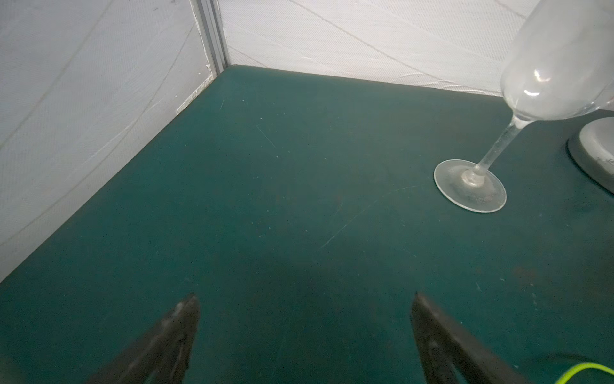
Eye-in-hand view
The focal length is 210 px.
I need to know if point (224, 322) is closer than 0.3 m to the camera.
Answer: yes
Is it the case that point (488, 251) is closer to the camera than point (160, 315)?
Answer: no
Need depth of point (383, 253) from the camera. I need it in m. A rough figure will do.
Answer: 0.18 m
Given point (403, 206) and point (184, 139), return the one closer to the camera.
Answer: point (403, 206)
Find the real distance, not the image one, between point (224, 322) and point (184, 139). I need it in m. A rough figure will do.
Answer: 0.23 m
How far back from the lens is point (430, 152), in m? A rough figure will do.
Answer: 0.26 m
What distance is there between point (383, 253) and point (430, 152), in m? A rough figure will do.
Answer: 0.15 m
